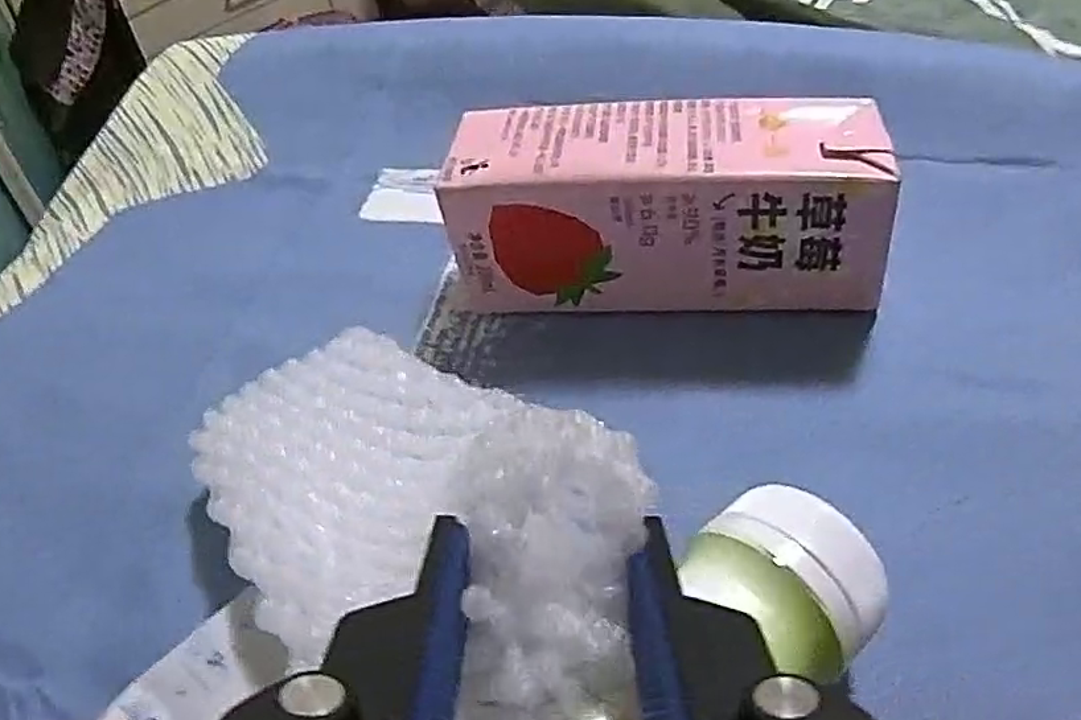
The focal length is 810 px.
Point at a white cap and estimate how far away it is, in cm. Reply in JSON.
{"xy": [829, 552], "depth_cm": 13.3}
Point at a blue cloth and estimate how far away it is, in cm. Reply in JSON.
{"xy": [1080, 484], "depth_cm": 16.6}
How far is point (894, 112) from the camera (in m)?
0.258
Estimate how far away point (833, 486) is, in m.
0.182
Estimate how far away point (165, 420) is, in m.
0.235
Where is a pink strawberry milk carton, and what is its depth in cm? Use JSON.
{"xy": [670, 204], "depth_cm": 19.9}
